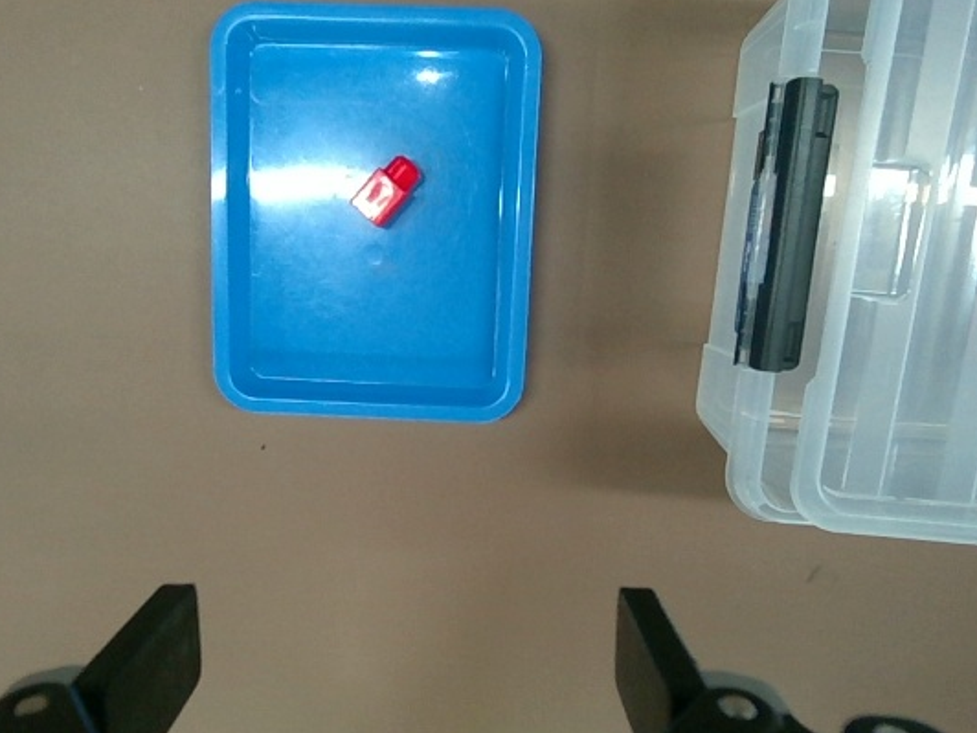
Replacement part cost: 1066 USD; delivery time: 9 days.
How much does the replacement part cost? The replacement part costs 1066 USD.
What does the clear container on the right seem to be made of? Translucent plastic
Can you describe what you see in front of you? A small red object sits in a blue tray on a brown surface, next to a translucent bin with a dark object in it, with two black gripper fingers at the bottom.
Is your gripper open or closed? Open
The blue tray near (230, 208) less wide than 16 centimetres? (Y/N) N.
